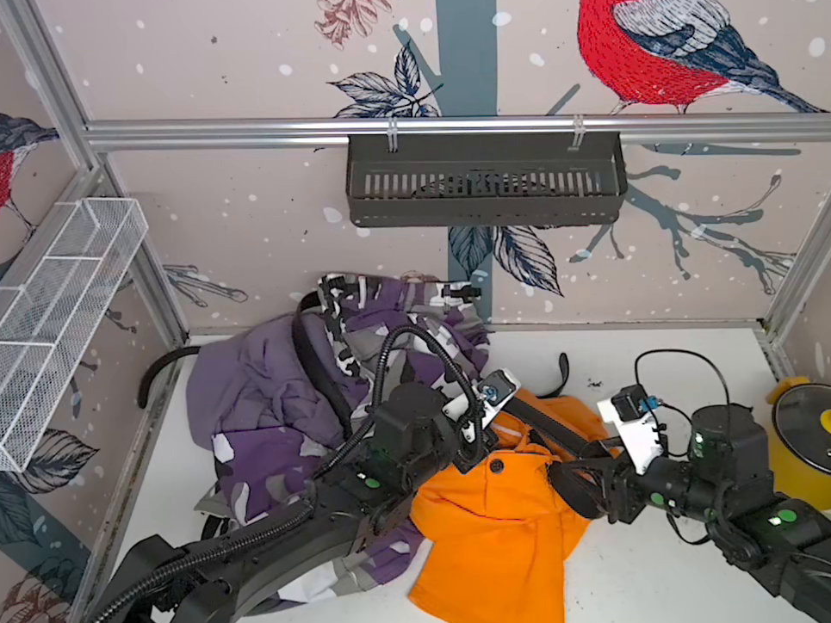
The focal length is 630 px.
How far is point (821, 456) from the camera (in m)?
0.898
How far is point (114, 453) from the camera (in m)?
1.091
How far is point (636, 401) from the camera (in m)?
0.663
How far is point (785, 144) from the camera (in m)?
0.987
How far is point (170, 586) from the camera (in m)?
0.487
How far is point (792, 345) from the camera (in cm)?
125.8
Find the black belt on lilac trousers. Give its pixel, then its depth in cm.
(145, 380), 116.3 cm
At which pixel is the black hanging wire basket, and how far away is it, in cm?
(394, 180), 95.8 cm
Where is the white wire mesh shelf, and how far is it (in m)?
(75, 263), 0.891 m
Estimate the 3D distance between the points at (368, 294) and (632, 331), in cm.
53.0
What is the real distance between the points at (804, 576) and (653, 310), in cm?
80.3
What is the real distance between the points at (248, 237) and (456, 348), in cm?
42.0
